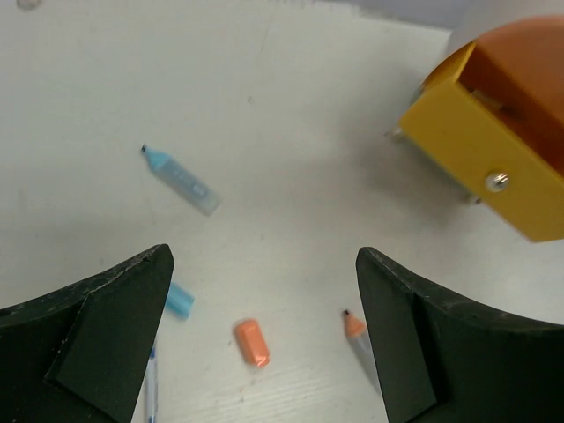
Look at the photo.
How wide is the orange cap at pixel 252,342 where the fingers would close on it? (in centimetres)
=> 2.8 centimetres
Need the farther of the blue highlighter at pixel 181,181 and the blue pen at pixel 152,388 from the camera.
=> the blue highlighter
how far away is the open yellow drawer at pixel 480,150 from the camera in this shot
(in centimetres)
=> 34.5 centimetres
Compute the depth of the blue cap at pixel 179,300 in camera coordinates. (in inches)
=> 12.9 inches
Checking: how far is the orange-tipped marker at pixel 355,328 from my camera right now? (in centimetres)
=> 39.0 centimetres
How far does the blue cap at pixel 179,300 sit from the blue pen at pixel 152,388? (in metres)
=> 0.082 metres
